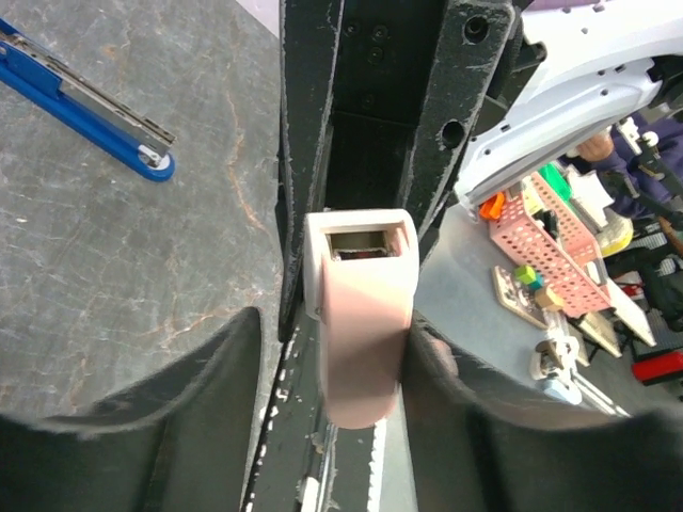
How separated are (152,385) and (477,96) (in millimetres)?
127

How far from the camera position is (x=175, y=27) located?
52.0 cm

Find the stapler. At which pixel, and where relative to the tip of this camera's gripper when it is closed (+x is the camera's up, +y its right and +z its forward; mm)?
[72, 94], offset (148, -210, 212)

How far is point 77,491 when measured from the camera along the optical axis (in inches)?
1.81

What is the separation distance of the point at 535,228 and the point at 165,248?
633mm

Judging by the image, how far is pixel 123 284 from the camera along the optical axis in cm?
34.3

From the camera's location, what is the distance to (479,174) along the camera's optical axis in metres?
0.438

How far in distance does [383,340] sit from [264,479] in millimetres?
277

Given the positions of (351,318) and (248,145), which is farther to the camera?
(248,145)

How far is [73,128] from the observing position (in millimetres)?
371

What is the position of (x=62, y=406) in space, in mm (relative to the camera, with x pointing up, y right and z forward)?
(-94, -173, 280)

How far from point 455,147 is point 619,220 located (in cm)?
165.9

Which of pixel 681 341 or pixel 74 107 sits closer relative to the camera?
pixel 74 107

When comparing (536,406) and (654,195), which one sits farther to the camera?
(654,195)

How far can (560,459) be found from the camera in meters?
0.047

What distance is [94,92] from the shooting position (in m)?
0.372

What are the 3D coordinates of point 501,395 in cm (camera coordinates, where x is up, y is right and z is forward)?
(-2.3, 2.7, 7.8)

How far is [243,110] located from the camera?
0.534 metres
